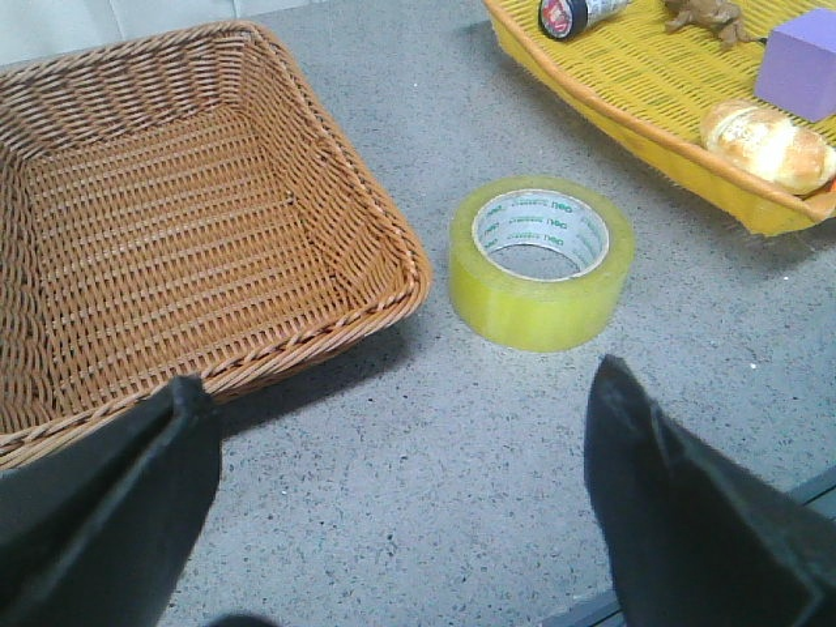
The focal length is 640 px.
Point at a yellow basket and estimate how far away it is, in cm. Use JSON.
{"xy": [645, 84], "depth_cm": 56.6}
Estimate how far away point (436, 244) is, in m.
0.447
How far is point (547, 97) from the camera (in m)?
0.566
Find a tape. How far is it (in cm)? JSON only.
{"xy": [524, 312], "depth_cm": 36.1}
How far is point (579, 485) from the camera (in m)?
0.330
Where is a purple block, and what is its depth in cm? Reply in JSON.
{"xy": [797, 77], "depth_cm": 51.3}
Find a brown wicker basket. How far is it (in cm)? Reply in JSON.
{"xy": [199, 227], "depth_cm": 43.8}
